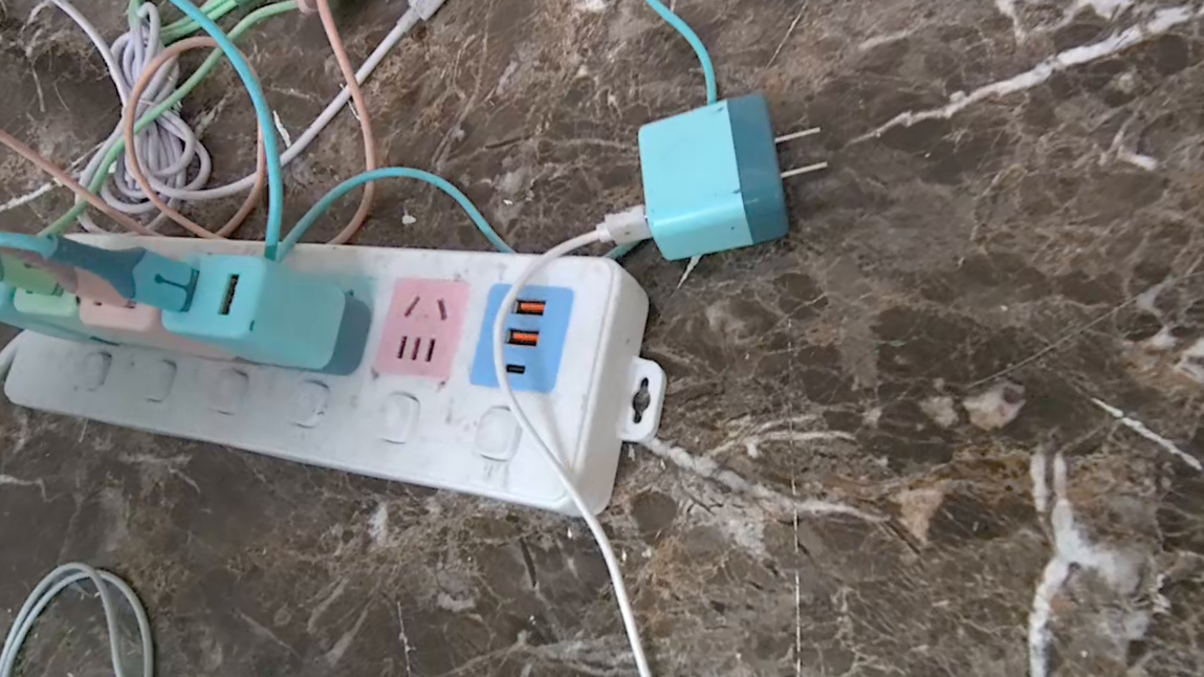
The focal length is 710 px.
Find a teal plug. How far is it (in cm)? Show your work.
Location: (266, 312)
Opposite edges: (242, 359), (271, 261)
Size in the image = √((271 − 242)² + (359 − 261)²) = 102 px
Real size ≈ 3.1 cm
Depth = focal length × real size / size in the image = 710 × 3.1 / 102 = 21.6 cm
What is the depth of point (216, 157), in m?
0.359
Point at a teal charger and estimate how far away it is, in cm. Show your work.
Location: (713, 191)
Opposite edges: (644, 190), (779, 165)
Size in the image = √((779 − 644)² + (190 − 165)²) = 137 px
Real size ≈ 4.4 cm
Depth = focal length × real size / size in the image = 710 × 4.4 / 137 = 22.8 cm
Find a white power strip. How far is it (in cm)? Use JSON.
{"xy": [413, 421], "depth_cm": 24.0}
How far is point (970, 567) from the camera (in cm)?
20.0
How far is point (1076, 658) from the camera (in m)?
0.187
